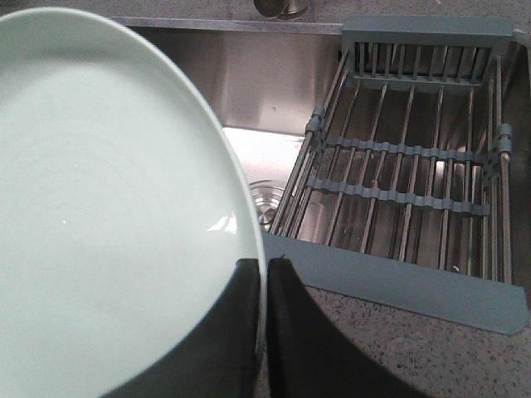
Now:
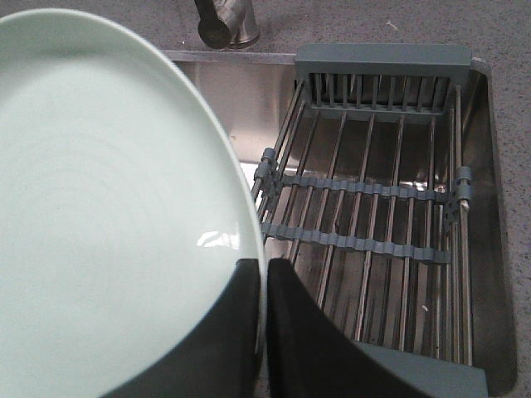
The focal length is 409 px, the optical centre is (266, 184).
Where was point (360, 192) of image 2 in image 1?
[401, 153]
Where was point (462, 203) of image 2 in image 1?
[503, 155]
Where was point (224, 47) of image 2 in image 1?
[275, 16]
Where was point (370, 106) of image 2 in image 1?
[411, 77]
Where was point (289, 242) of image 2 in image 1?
[334, 195]
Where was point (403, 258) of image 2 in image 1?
[442, 210]
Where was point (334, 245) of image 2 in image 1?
[377, 198]
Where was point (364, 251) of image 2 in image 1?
[405, 204]
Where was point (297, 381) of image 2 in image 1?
on the gripper
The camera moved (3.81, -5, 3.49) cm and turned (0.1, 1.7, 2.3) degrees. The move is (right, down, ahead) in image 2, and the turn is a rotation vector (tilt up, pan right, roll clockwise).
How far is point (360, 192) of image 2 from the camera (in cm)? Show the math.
Same point in image 1: (401, 153)
Lens distortion: small
Corrected for the turn = (401, 153) rotated by (-0.1, -1.7, -2.3) degrees = (386, 149)
Parallax in y = 149 - 192 = -43 px
Pixels from centre = 149 - 184 = -35 px
Depth = (focal length × move down - pixels from centre × move ahead) / parallax = (409 × (-5) - (-35) × 3.49) / (-43) = (-2045 - (-122.15)) / (-43) = -1922.85 / (-43) = 44.7 cm
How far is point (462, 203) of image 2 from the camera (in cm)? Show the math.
Same point in image 1: (503, 155)
Lens distortion: small
Corrected for the turn = (503, 155) rotated by (-0.1, -1.7, -2.3) degrees = (486, 147)
Parallax in y = 147 - 203 = -56 px
Pixels from centre = 147 - 184 = -37 px
Depth = (focal length × move down - pixels from centre × move ahead) / parallax = (409 × (-5) - (-37) × 3.49) / (-56) = (-2045 - (-129.13)) / (-56) = -1915.87 / (-56) = 34.2 cm
